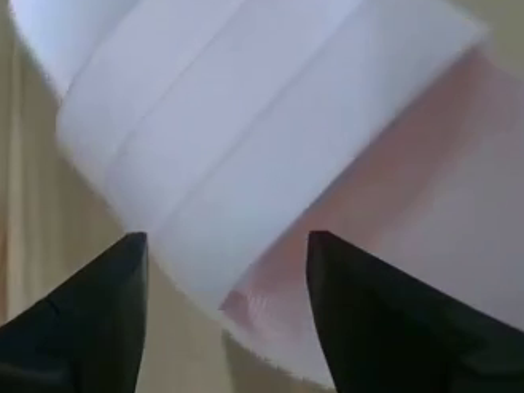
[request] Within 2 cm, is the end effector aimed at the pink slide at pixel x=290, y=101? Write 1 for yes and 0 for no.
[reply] 0
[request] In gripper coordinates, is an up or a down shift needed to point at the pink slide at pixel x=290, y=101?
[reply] up
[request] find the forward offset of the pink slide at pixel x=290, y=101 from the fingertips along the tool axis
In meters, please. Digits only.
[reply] 0.015
